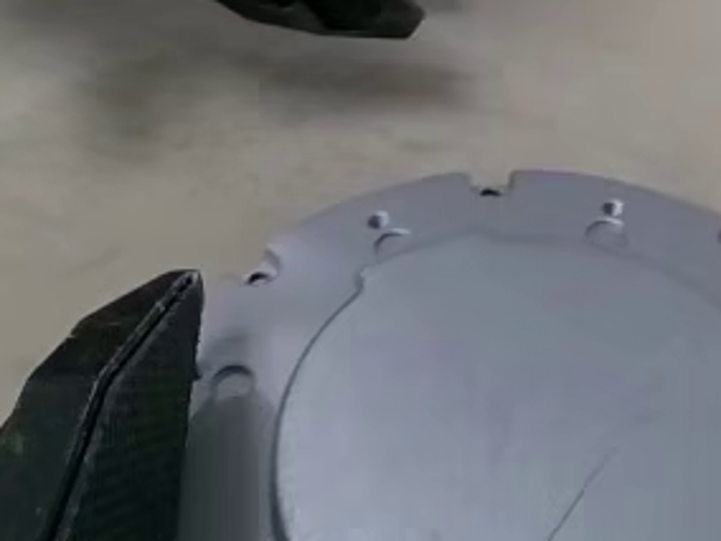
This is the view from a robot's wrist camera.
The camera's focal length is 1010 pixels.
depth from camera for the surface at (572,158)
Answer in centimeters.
About 17.3 cm.

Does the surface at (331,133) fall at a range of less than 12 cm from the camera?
No.

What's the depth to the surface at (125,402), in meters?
About 0.083 m.

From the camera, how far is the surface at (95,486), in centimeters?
About 7.6 cm.

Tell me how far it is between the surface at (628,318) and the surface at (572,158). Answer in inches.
About 2.9 in.

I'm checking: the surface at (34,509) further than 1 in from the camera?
Yes.

